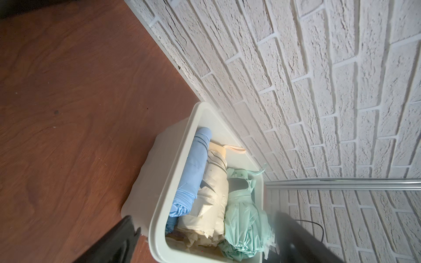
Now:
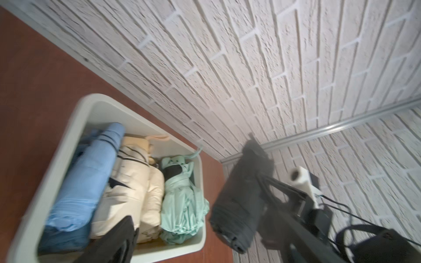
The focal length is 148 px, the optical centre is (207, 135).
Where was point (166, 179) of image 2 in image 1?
[230, 190]
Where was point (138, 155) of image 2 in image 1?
[221, 162]
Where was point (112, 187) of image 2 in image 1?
[201, 186]
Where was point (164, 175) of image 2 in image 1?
[229, 186]
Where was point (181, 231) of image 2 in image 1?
[242, 248]
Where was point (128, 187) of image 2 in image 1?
[213, 190]
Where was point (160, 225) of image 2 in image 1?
[223, 234]
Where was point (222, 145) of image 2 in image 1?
[272, 167]
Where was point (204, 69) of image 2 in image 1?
[281, 90]
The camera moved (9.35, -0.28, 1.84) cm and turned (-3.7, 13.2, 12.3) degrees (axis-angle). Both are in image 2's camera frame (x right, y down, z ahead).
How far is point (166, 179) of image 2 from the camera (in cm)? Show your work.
In image 1: (230, 190)
Lens distortion: small
Without the rotation = (230, 190) rotated by (3.7, -13.2, -12.3) degrees = (206, 176)
Parallax in x = 206 - 166 = 40 px
Pixels from centre = 206 - 207 = -1 px
Depth = (focal length * move right - pixels from centre * move ahead) / parallax = (148 * 9.35 - (-1) * 1.84) / 40 = (1383.8 - (-1.84)) / 40 = 1385.64 / 40 = 34.6 cm
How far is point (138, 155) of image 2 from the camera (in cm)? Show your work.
In image 1: (221, 162)
Lens distortion: small
Without the rotation = (221, 162) rotated by (3.7, -13.2, -12.3) degrees = (191, 152)
Parallax in x = 191 - 138 = 53 px
Pixels from centre = 191 - 207 = -16 px
Depth = (focal length * move right - pixels from centre * move ahead) / parallax = (148 * 9.35 - (-16) * 1.84) / 53 = (1383.8 - (-29.44)) / 53 = 1413.24 / 53 = 26.7 cm
